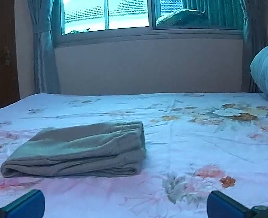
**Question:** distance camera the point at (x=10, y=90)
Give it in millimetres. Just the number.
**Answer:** 2143

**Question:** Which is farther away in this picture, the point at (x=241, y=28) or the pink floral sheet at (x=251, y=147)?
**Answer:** point at (x=241, y=28)

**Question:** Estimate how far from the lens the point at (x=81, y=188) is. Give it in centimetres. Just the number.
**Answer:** 47.7

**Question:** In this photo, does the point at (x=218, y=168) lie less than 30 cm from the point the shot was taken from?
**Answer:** No.

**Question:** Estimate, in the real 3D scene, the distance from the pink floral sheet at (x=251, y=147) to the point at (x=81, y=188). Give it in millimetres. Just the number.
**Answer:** 452

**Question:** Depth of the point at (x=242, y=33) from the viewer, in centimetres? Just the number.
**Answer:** 183.6

